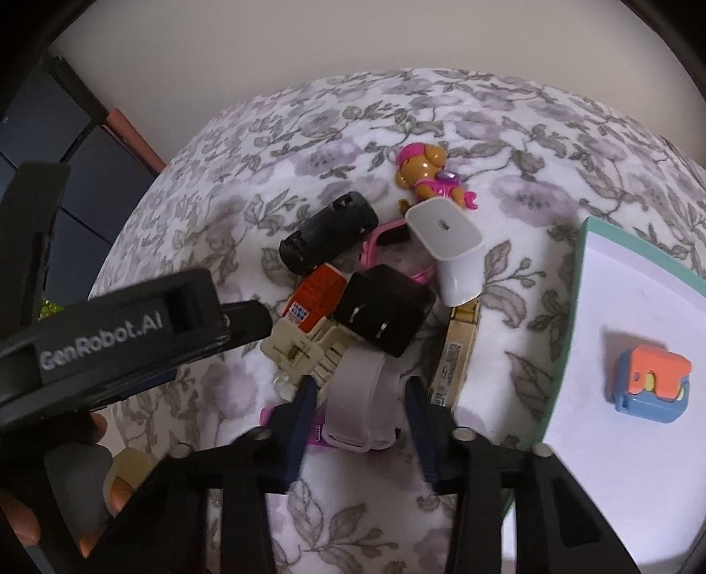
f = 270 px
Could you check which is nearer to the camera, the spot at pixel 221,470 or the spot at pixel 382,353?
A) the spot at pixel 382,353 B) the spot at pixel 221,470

B

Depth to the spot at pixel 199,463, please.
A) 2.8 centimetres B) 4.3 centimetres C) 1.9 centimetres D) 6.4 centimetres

D

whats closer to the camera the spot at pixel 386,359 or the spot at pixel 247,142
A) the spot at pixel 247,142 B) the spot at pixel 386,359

B

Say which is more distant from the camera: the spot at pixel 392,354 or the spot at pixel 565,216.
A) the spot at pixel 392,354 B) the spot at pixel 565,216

B

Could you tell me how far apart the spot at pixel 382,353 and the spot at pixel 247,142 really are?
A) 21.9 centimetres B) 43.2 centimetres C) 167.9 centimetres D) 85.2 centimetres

B

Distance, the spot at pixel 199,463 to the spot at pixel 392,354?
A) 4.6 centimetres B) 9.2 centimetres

B

